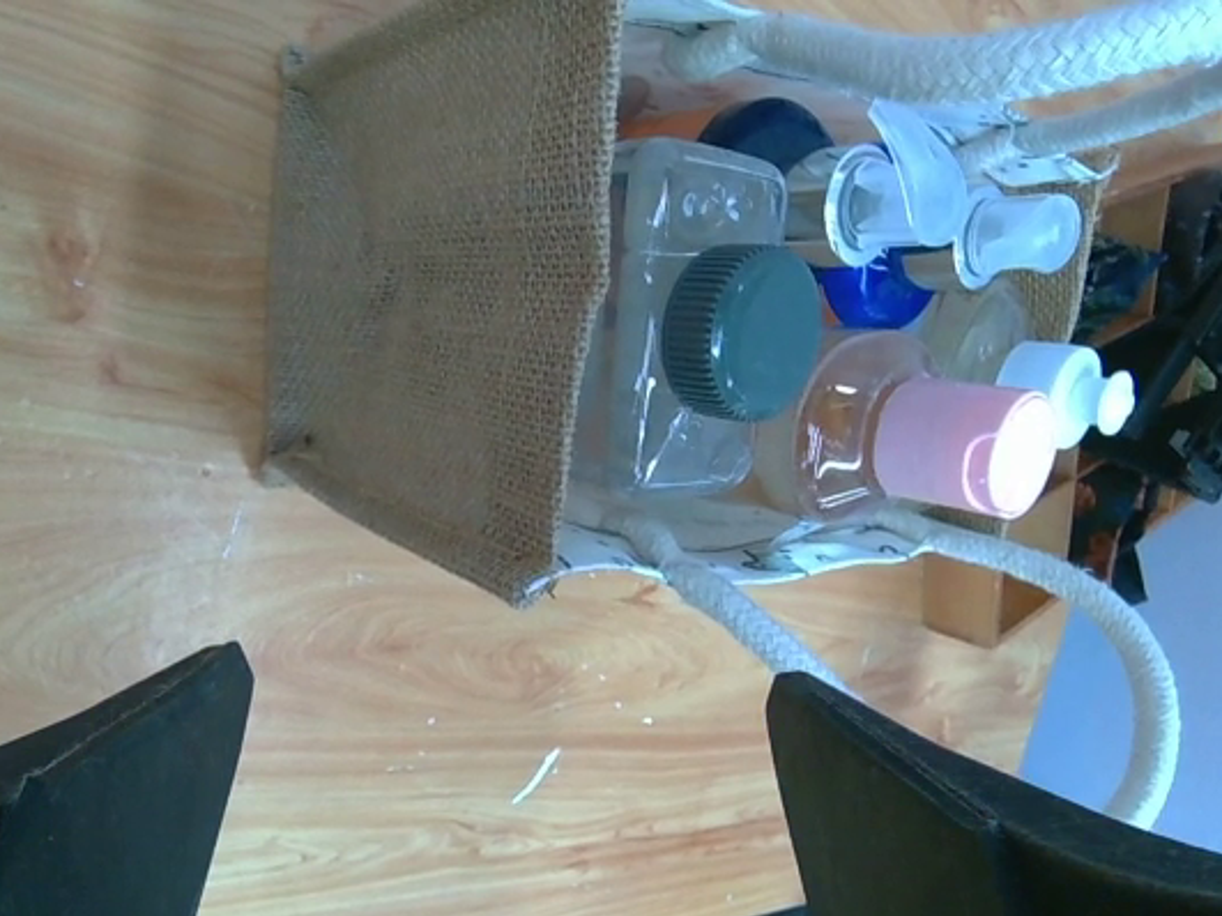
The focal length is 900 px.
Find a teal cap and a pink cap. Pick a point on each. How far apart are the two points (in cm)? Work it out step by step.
Teal cap: at (742, 316), depth ≈ 17.5 cm
Pink cap: at (967, 447), depth ≈ 20.4 cm
Offset across the image ≈ 6.3 cm
Depth offset = 20.4 - 17.5 = 2.9 cm
Straight-line distance = √(offset across the image² + depth offset²) = √(6.3² + 2.9²) = 6.9 cm
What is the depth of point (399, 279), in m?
0.249
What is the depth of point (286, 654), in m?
0.337
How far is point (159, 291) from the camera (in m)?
0.279
